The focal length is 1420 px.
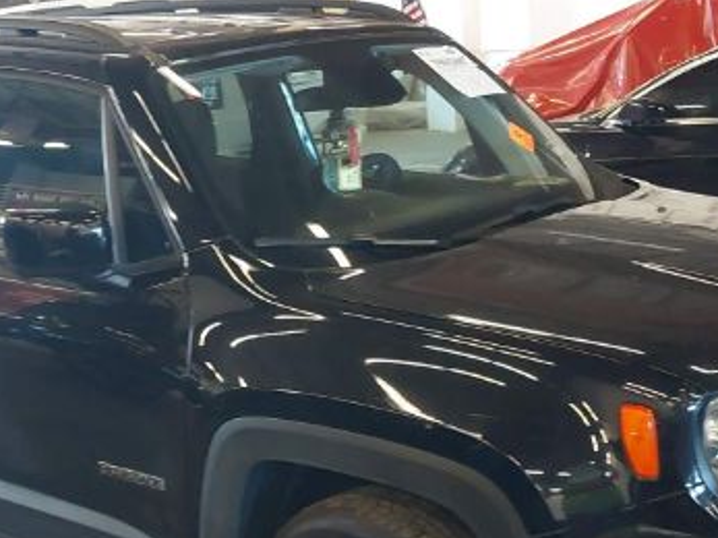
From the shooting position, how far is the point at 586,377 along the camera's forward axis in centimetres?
273

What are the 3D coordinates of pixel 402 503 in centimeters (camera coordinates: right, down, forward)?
(9, 50, 297)

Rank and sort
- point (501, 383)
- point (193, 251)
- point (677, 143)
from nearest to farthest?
point (501, 383), point (193, 251), point (677, 143)

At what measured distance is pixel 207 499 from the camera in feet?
10.7

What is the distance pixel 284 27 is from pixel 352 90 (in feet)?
0.82

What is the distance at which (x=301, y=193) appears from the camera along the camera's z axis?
3.47m

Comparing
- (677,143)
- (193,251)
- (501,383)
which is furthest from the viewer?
(677,143)

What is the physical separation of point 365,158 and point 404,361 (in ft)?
3.03

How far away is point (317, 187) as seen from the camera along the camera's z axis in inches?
138

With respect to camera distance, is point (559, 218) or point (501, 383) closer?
point (501, 383)

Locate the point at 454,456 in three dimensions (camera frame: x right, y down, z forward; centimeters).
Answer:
(19, 37, 279)

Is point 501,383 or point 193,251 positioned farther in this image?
point 193,251

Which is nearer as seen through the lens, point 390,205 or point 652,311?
point 652,311

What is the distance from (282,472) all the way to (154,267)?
572mm

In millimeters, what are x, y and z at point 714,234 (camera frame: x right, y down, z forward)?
(856, -78, 3490)

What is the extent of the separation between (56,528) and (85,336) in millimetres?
579

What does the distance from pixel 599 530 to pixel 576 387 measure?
27 cm

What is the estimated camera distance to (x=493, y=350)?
2831mm

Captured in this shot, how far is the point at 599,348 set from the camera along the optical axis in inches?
109

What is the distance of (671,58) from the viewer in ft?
32.4

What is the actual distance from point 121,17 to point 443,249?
4.37ft

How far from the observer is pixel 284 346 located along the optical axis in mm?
3075

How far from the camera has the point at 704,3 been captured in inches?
385
